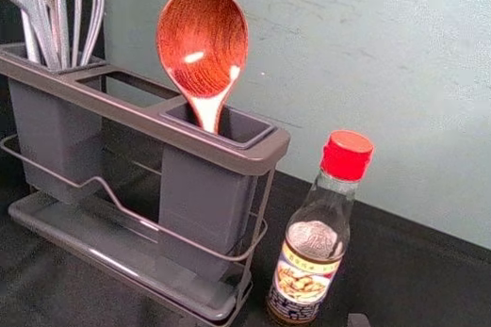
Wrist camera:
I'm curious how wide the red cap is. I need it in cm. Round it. 3
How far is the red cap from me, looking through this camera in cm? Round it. 23
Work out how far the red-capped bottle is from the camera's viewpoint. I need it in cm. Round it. 26
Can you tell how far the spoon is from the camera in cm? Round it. 25
